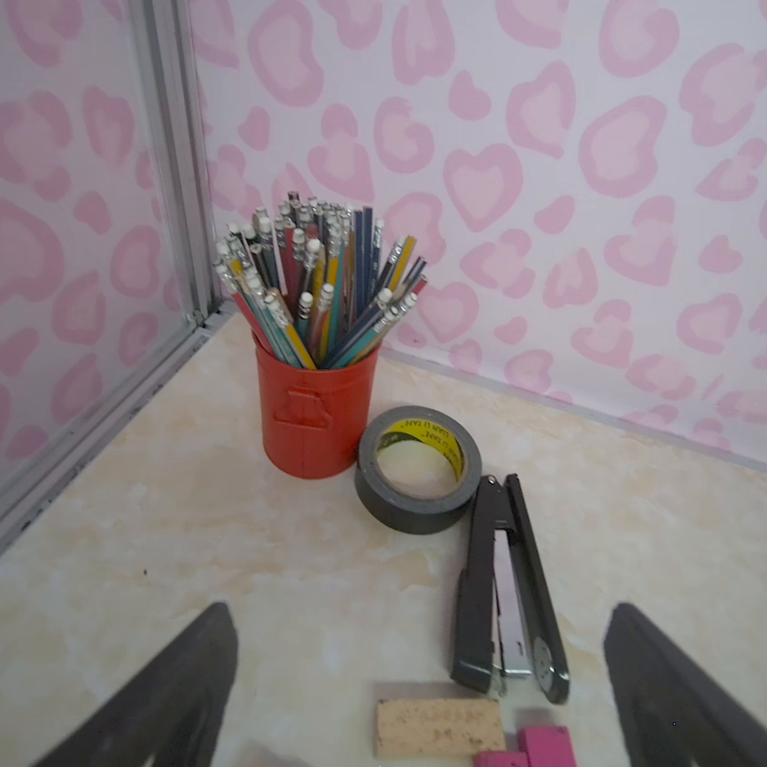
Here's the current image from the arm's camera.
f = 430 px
From the fingertips, how far forward (along the gripper axis) is the wooden block located at (439, 727)? Roughly is fine.
=> 7cm
how far left or right do the fingers have to go to be in line with the wooden block located at (439, 727)
Roughly is fine.
=> 1cm right
What distance separates the red cup located at (315, 426) from the camera? Roughly is fine.
=> 32cm
Current distance from fingertips to the tape roll located at (410, 513)? Roughly is fine.
=> 24cm
Find the left/right offset of the red cup located at (315, 426) relative to the tips of the gripper. Roughly is fine.
=> 8cm left
Up-down offset from the TCP line to the wooden block located at (439, 727), per the wrist camera? Roughly is fine.
=> 19cm down
